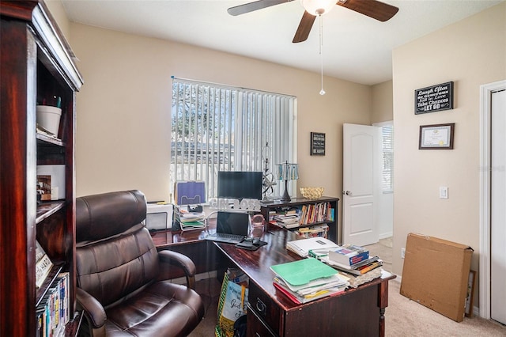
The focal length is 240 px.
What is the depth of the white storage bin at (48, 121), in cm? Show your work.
Edge pixels: (55, 106), (56, 137)
Physical span ≈ 12.3 cm
Apparent span = √((56 − 55)² + (137 − 106)²) = 31 px
Distance = focal length × physical span / apparent span = 240 × 12.3 / 31 = 95.2 cm
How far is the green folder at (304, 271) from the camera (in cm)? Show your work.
Edge pixels: (270, 266), (337, 273)
Physical span ≈ 36.8 cm
Apparent span = √((337 − 270)² + (273 − 266)²) = 67 px
Distance = focal length × physical span / apparent span = 240 × 36.8 / 67 = 131.8 cm
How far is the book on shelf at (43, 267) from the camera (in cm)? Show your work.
Edge pixels: (38, 242), (38, 288)
Physical span ≈ 19.0 cm
Apparent span = 288 − 242 = 46 px
Distance = focal length × physical span / apparent span = 240 × 19.0 / 46 = 99.1 cm
